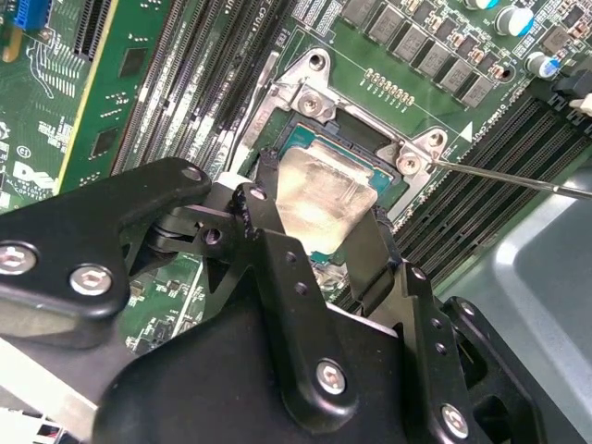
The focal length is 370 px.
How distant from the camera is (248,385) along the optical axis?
0.061 m

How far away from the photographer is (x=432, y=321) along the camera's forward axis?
0.095 meters

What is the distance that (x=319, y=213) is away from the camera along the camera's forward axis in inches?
5.88

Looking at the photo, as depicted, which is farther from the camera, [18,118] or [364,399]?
[18,118]

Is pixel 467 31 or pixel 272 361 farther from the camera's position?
pixel 467 31

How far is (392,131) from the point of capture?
13.9 centimetres

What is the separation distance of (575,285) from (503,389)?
7.7 cm

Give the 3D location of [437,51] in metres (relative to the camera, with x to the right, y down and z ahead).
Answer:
(0.049, -0.057, 0.123)

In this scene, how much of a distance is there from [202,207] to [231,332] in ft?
0.145

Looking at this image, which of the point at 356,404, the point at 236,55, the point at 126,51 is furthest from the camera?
the point at 236,55

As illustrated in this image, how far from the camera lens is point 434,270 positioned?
181 mm

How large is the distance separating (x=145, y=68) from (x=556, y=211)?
176 millimetres

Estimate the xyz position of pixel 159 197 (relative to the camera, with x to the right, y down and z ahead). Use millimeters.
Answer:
(-33, -6, 89)

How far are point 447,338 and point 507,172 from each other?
0.094 meters

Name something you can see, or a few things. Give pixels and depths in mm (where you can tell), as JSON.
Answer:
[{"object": "thin locking lever", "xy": [516, 179]}, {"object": "cpu", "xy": [319, 191], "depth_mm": 144}]

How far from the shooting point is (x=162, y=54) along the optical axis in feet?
0.404

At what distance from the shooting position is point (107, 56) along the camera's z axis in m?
0.098

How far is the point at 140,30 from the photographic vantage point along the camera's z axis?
10.5 centimetres
